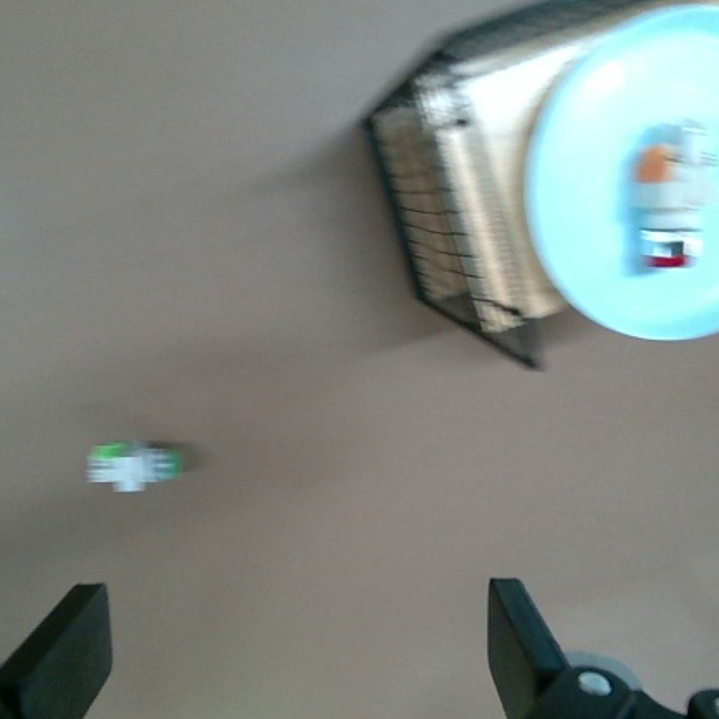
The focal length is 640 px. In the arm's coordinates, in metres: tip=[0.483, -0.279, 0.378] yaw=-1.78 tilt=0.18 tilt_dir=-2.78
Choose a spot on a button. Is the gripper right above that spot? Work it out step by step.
Button: at (670, 199)
Where the gripper would land: (284, 318)
Gap right in the picture ≈ 0.211 m
Gap up in the picture ≈ 0.095 m
Picture right, in the arm's axes = (cos(yaw), sin(yaw)) = (cos(-1.78), sin(-1.78)) = (-0.208, -0.978)
Picture up, in the arm's axes = (-sin(yaw), cos(yaw)) = (0.978, -0.208)
Move = gap right × picture right + gap up × picture up = 0.211 × (-0.208, -0.978) + 0.095 × (0.978, -0.208) = (0.049, -0.226) m
Target = tip + move = (0.483, -0.279) + (0.049, -0.226) = (0.532, -0.505) m
Distance to move = √(0.049² + (-0.226)²) = 0.231 m
Lined up (within 0.02 m)? 0.231 ≥ 0.02, so no
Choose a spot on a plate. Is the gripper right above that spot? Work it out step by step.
Plate: at (588, 199)
Where the gripper would land: (284, 318)
Gap right in the picture ≈ 0.177 m
Gap up in the picture ≈ 0.095 m
Picture right, in the arm's axes = (cos(yaw), sin(yaw)) = (cos(-1.78), sin(-1.78)) = (-0.208, -0.978)
Picture up, in the arm's axes = (-sin(yaw), cos(yaw)) = (0.978, -0.208)
Move = gap right × picture right + gap up × picture up = 0.177 × (-0.208, -0.978) + 0.095 × (0.978, -0.208) = (0.056, -0.193) m
Target = tip + move = (0.483, -0.279) + (0.056, -0.193) = (0.539, -0.472) m
Distance to move = √(0.056² + (-0.193)²) = 0.201 m
Lined up (within 0.02 m)? 0.201 ≥ 0.02, so no
